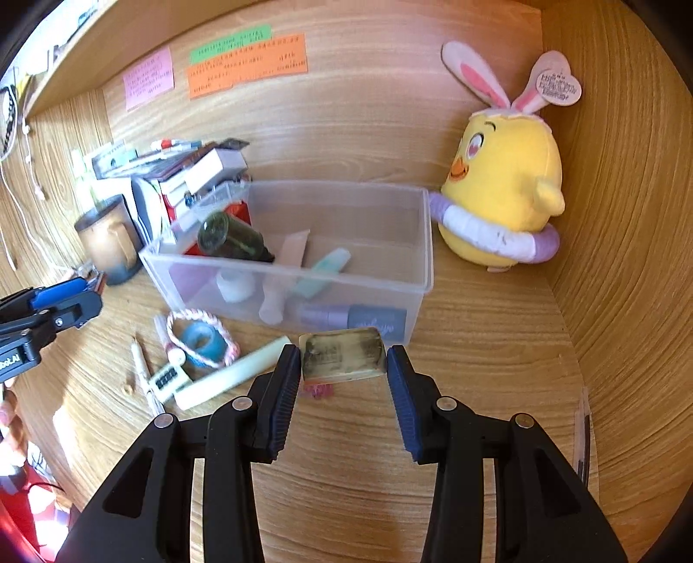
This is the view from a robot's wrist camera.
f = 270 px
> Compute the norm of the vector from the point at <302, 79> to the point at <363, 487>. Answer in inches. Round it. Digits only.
17
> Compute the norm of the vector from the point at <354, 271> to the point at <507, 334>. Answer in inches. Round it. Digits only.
7
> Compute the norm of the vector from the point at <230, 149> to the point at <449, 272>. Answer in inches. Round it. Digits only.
14
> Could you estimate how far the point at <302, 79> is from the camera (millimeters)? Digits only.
280
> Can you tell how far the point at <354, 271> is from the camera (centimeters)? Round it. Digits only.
28
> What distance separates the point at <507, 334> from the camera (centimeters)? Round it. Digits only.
21
